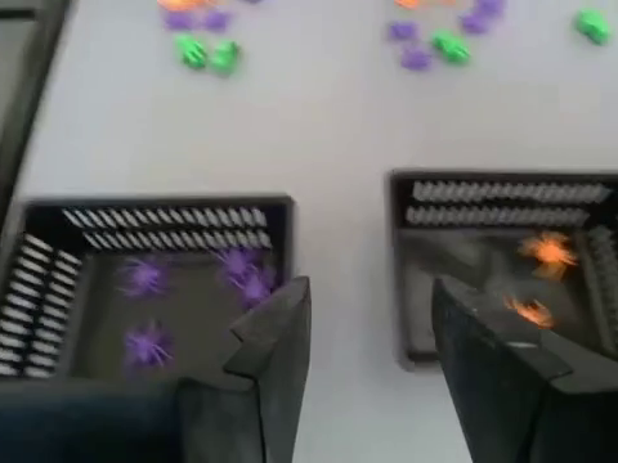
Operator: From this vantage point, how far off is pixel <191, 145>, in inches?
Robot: 12.6 in
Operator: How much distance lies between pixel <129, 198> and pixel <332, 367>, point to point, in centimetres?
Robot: 15.4 cm
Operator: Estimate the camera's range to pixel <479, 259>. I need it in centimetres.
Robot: 27.3 cm
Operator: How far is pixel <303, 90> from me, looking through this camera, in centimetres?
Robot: 34.0 cm
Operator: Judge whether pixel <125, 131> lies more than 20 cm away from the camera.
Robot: yes
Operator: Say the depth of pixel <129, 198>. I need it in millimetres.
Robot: 247 mm
